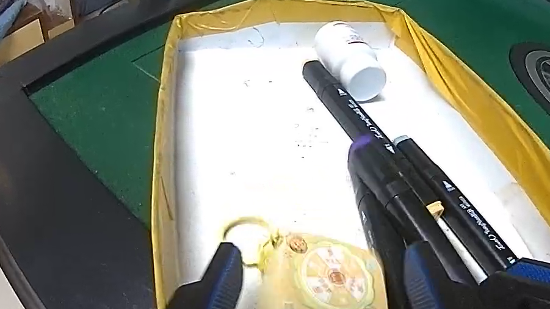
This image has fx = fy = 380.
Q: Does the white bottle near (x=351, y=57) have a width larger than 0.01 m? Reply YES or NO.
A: YES.
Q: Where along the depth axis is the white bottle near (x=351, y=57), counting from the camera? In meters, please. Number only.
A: 0.243
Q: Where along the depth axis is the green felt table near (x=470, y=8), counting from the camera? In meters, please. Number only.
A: 0.475
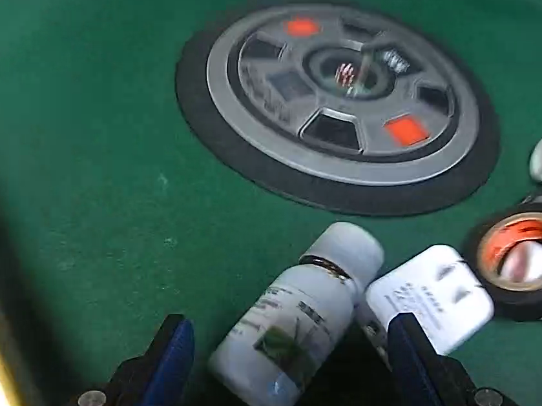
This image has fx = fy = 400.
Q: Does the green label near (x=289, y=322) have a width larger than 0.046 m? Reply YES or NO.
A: NO.
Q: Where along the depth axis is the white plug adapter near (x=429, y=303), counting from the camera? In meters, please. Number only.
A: 0.151
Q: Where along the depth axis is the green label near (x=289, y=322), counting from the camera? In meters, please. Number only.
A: 0.138
